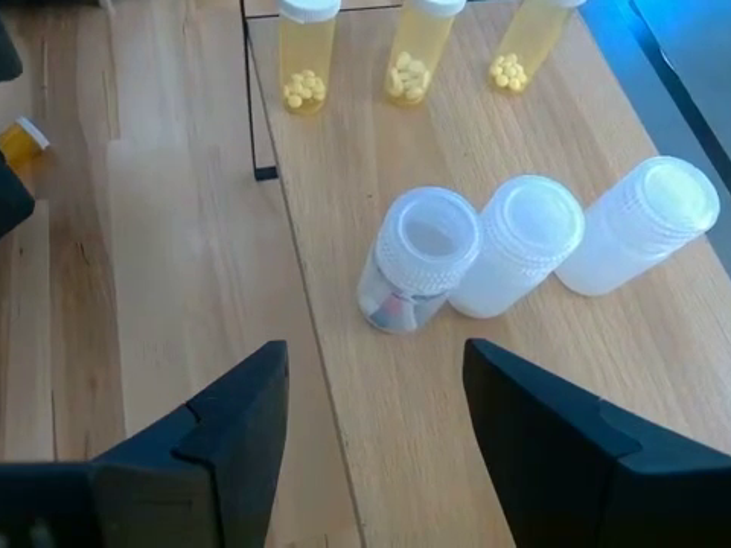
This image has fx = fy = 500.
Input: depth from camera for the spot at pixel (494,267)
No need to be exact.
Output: 17cm
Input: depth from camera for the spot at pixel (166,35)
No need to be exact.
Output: 44cm
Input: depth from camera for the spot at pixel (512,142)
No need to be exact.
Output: 26cm
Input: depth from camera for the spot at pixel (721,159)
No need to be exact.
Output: 168cm
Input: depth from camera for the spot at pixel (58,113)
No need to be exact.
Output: 39cm
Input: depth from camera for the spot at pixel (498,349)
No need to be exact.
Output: 10cm
